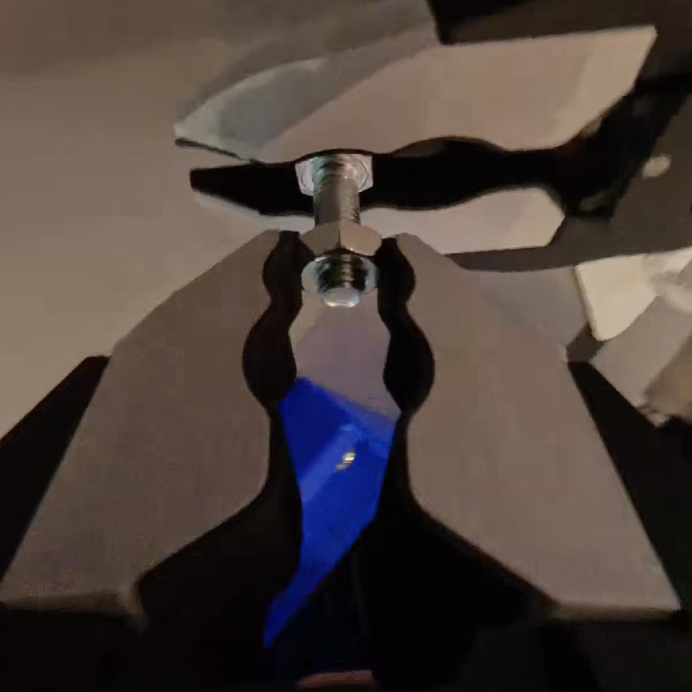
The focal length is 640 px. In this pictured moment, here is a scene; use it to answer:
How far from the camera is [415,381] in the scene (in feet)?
0.318

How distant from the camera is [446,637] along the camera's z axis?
35.6cm

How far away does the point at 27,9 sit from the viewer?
0.517 ft

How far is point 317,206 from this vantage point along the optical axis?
132 millimetres

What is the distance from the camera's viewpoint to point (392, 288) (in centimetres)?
12.3

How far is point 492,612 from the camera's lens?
6.8cm

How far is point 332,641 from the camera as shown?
1.275 ft

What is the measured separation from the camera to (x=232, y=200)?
14.5 cm

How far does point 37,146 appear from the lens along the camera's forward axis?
0.582ft
